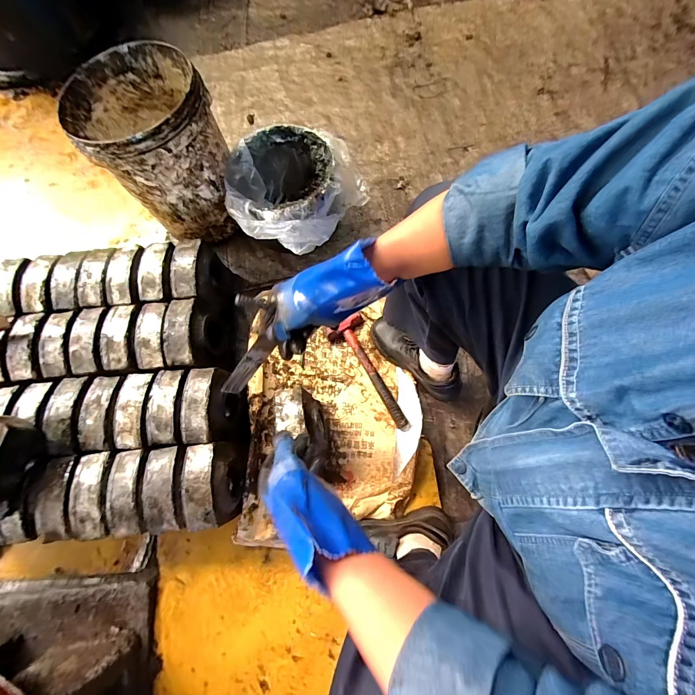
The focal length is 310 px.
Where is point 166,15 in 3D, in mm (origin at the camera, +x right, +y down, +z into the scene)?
(-676, -1236, 1150)

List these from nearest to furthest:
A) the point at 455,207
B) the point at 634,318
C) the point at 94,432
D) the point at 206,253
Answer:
the point at 634,318, the point at 455,207, the point at 94,432, the point at 206,253

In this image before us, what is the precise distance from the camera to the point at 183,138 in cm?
63.9

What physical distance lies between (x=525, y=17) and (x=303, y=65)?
2.223 ft

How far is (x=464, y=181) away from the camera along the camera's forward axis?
319 millimetres

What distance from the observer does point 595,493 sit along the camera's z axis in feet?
0.656

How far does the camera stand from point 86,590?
2.203ft

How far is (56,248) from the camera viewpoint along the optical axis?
1.063 m

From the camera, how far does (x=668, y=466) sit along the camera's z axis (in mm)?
153

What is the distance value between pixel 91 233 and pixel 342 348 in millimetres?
971

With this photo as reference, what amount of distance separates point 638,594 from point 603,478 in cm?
6.6

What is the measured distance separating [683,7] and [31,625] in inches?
88.27

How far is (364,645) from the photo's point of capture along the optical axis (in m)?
0.254

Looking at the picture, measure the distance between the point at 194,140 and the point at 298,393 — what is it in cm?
58.6

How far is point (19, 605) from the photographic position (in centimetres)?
66.0

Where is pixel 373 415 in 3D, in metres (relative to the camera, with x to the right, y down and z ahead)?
(0.064, 0.168, 0.756)

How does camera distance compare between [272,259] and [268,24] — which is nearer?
[272,259]

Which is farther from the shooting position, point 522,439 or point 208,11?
point 208,11

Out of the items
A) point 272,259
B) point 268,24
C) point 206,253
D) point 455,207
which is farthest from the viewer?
point 268,24

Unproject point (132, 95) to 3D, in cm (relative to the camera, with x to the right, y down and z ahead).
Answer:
(-52.2, -61.0, 74.8)

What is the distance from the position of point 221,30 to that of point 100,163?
879mm

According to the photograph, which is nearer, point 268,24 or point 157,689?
point 157,689

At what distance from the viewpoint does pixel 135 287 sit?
720 millimetres
